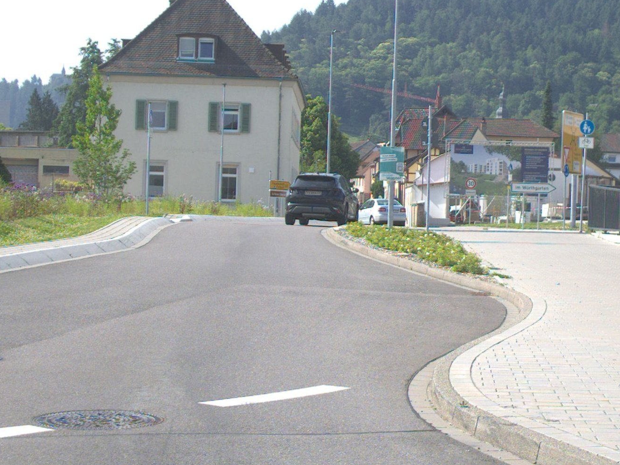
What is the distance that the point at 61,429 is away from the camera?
971cm

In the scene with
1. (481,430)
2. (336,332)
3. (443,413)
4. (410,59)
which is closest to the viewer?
(481,430)

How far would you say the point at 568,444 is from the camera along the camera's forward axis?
873 cm

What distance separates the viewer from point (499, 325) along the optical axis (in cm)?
1737

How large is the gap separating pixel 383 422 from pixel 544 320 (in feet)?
22.1

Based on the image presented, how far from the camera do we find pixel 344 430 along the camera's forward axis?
9856mm

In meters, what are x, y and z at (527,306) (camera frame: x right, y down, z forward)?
(2.71, 0.91, 19.99)

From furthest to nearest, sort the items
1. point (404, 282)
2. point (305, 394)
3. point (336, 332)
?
point (404, 282)
point (336, 332)
point (305, 394)

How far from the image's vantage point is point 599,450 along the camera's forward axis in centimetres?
849

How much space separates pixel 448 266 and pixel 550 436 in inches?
654

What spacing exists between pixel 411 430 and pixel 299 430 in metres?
0.69

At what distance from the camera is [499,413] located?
989 cm

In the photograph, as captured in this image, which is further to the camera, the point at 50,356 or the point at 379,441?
the point at 50,356

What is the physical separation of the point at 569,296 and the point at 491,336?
4282mm

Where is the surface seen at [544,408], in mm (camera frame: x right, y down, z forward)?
(1484, 1109, 10144)

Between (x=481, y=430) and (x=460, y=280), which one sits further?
(x=460, y=280)

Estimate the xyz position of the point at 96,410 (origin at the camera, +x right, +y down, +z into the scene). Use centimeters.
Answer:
(-139, 115, 1053)

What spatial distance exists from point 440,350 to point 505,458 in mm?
5746

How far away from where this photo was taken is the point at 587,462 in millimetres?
8260

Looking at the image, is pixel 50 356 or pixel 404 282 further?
pixel 404 282

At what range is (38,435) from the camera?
9456 mm

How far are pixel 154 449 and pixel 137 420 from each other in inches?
51.2

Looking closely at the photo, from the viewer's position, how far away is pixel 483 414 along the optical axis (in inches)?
388
